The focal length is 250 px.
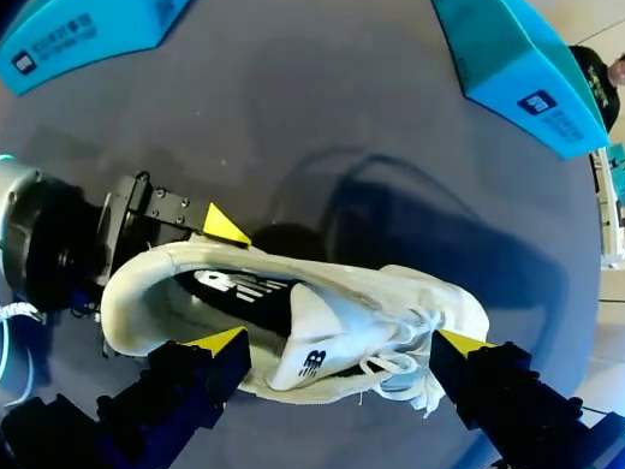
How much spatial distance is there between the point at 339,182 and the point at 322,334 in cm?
15.3

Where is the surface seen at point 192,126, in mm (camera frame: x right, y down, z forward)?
(-113, -99, 202)

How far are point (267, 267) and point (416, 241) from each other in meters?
0.168

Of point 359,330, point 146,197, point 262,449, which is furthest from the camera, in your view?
point 262,449

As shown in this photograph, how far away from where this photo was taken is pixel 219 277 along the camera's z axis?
0.515 ft

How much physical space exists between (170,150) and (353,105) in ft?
0.606

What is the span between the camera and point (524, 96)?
221 millimetres

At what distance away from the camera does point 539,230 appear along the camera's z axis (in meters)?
0.282

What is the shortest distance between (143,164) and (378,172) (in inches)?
8.82

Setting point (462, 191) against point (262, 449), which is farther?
point (462, 191)

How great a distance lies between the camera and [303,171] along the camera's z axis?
21.8 cm

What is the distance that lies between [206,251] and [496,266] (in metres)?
0.316

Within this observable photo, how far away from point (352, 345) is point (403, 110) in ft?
0.815

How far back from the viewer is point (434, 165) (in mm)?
246

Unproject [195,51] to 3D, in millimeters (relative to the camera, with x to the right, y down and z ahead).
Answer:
(-139, -204, 207)

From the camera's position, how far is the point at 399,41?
0.260 metres

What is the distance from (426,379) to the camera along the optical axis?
5.39 inches

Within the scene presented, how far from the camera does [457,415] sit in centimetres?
22.7

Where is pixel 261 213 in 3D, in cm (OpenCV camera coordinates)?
(-4.3, -1.8, 20.8)

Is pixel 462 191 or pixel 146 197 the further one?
pixel 462 191

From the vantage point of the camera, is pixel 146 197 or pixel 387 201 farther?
pixel 387 201

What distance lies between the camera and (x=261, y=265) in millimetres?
119

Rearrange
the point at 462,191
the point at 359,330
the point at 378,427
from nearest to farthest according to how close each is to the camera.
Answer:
1. the point at 359,330
2. the point at 378,427
3. the point at 462,191
